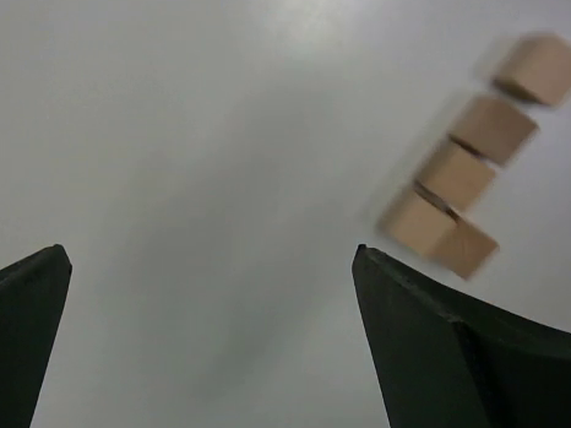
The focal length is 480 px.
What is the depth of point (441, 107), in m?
0.285
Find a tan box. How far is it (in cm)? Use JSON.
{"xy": [545, 68], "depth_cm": 24.7}
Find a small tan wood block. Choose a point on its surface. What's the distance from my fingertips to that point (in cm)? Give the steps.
Where the fingertips would meet: at (208, 258), depth ~ 14.9 cm
Small tan wood block: at (466, 247), depth ~ 27.9 cm
Forward = object depth - fingertip depth = 27.9 - 14.9 = 13.0 cm
Right of the fingertips ~ 14.5 cm
Down from the fingertips ~ 1.0 cm
Total distance = sqrt(forward**2 + right**2 + down**2) = sqrt(13.0**2 + 14.5**2 + 1.0**2) = 19.5 cm
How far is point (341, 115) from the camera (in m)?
0.293
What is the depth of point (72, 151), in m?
0.319
